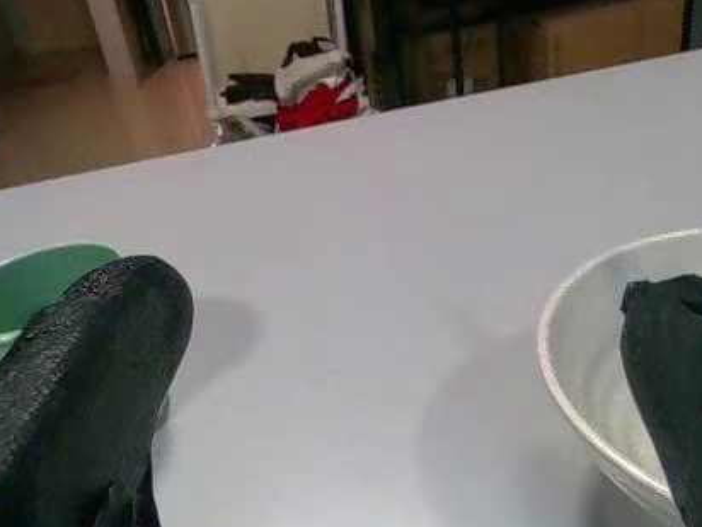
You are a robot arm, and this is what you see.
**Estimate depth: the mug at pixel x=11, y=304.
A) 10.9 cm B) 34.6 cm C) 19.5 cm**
B) 34.6 cm

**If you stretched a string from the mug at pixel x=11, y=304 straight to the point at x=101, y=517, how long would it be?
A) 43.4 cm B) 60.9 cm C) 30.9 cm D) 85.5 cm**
C) 30.9 cm

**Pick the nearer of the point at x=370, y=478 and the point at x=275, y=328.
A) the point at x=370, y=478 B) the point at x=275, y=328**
A) the point at x=370, y=478

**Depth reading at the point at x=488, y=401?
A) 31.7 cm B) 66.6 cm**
A) 31.7 cm

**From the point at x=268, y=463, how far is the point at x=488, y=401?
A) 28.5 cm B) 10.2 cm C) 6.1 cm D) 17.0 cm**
B) 10.2 cm

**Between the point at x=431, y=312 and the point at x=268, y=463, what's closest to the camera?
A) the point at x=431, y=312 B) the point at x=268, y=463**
B) the point at x=268, y=463

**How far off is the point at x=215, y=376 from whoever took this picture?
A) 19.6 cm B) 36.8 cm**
B) 36.8 cm

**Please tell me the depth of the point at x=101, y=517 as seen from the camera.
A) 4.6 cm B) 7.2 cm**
B) 7.2 cm

